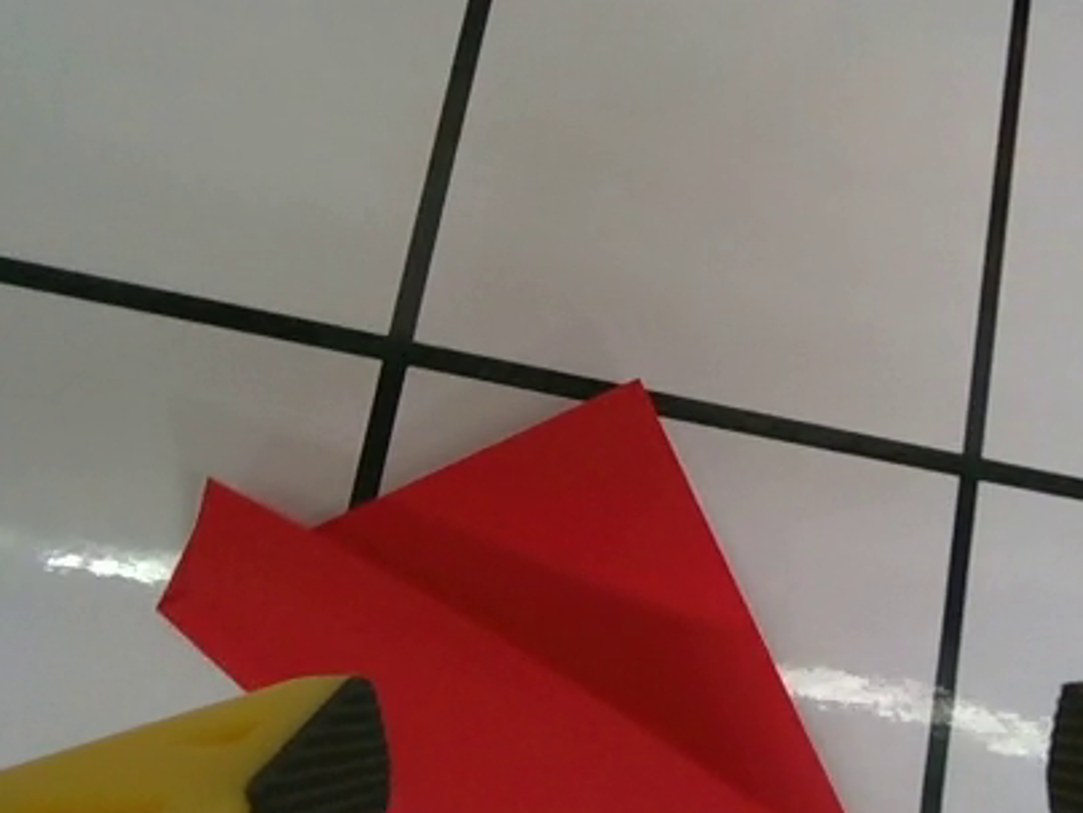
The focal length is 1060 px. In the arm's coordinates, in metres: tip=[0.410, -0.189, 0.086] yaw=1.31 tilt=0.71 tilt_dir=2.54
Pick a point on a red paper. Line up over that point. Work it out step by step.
Red paper: at (609, 771)
Spot straight below the gripper: (581, 652)
Gap right in the image ≈ 0.005 m
Gap up in the image ≈ -0.018 m
Image right, in the arm's axes = (cos(yaw), sin(yaw)) = (cos(1.31), sin(1.31)) = (0.258, 0.966)
Image up, in the arm's axes = (-sin(yaw), cos(yaw)) = (-0.966, 0.258)
Move = gap right × image right + gap up × image up = 0.005 × (0.258, 0.966) + (-0.018) × (-0.966, 0.258) = (0.019, 0.000) m
New position = tip + move = (0.410, -0.189) + (0.019, 0.000) = (0.429, -0.189) m
Length of the move = √(0.019² + 0.000²) = 0.019 m
Lined up before moving (within 0.02 m)? 0.019 < 0.02, so yes
